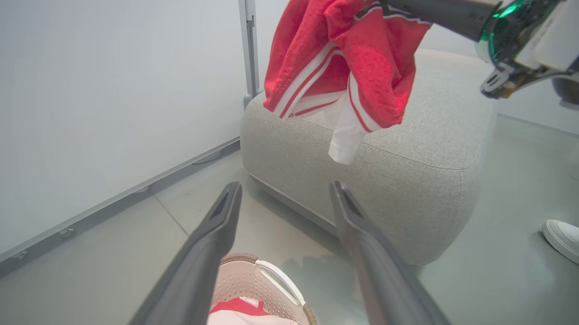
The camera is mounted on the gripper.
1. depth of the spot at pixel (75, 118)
~49.2 cm
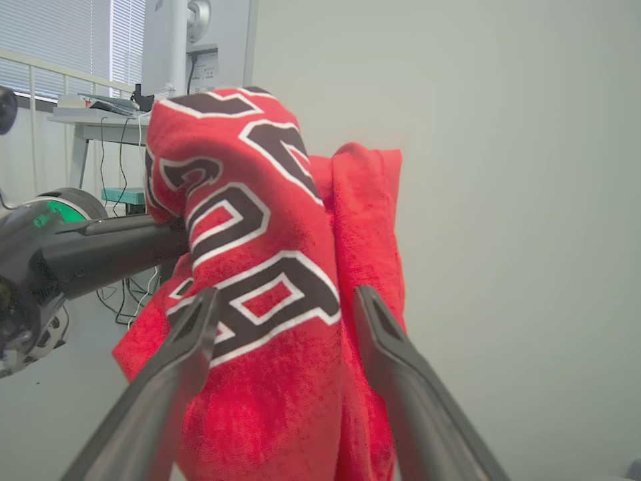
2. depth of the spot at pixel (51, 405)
~72.4 cm
